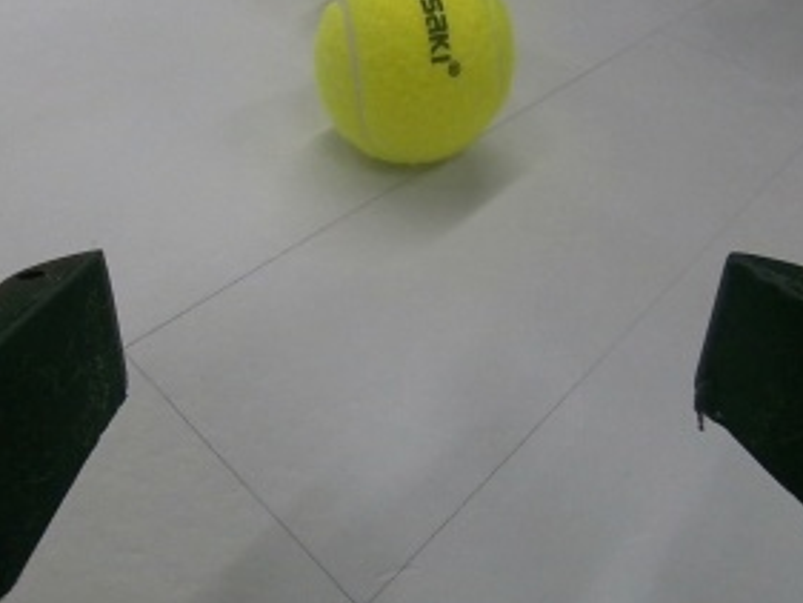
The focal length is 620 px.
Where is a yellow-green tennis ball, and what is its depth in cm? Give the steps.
Location: (415, 44)
Edge pixels: (318, 75), (510, 75)
Size in pixels = 510 − 318 = 192 px
Actual size ≈ 6.1 cm
Distance from the camera = focal length × actual size / size in pixels = 620 × 6.1 / 192 = 19.7 cm
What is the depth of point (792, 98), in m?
0.283
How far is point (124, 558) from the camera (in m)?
0.127
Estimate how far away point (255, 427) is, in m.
0.150
